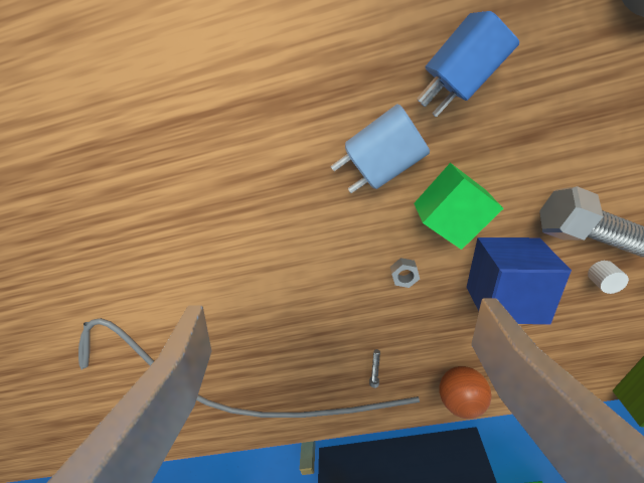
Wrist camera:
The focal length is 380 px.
Question: Where along the depth axis is the plug at pixel 384,149, counting from the camera, in m?
Answer: The camera sees the plug at pixel 384,149 at a depth of 0.225 metres.

Question: Given the nut at pixel 408,278 and the block at pixel 456,206, return the one farther from the camera.
Answer: Between the nut at pixel 408,278 and the block at pixel 456,206, the more distant from the lens is the nut.

Question: How far are the block at pixel 456,206 and the plug at pixel 384,149 from each other, in m?
Answer: As the crow flies, the block at pixel 456,206 to the plug at pixel 384,149 is 0.058 metres.

